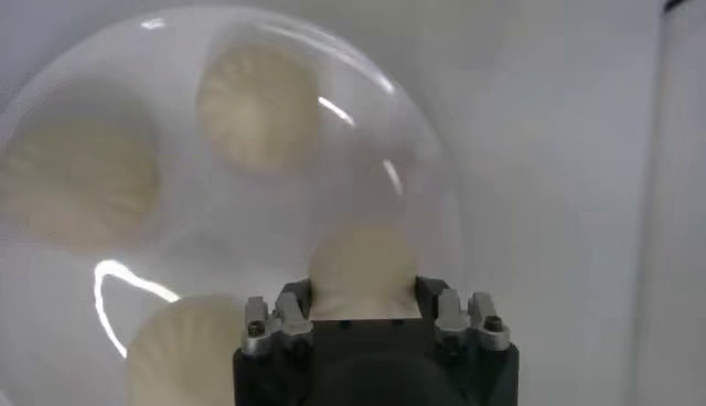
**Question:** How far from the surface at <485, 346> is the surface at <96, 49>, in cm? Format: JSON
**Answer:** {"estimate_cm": 27.9}

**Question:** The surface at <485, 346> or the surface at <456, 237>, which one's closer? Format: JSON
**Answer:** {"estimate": "surface at <485, 346>"}

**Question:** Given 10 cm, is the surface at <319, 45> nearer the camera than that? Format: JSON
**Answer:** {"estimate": false}

